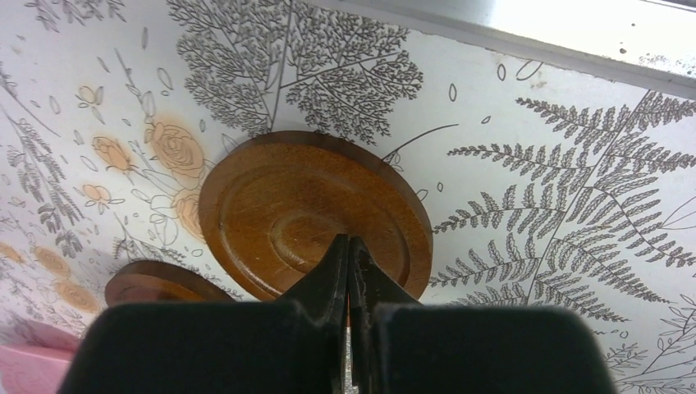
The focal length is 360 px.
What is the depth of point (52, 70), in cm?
15.0
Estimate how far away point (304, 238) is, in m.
0.163
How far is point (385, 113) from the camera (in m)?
0.126
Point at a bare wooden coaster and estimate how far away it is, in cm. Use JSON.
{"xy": [278, 206], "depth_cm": 15.6}
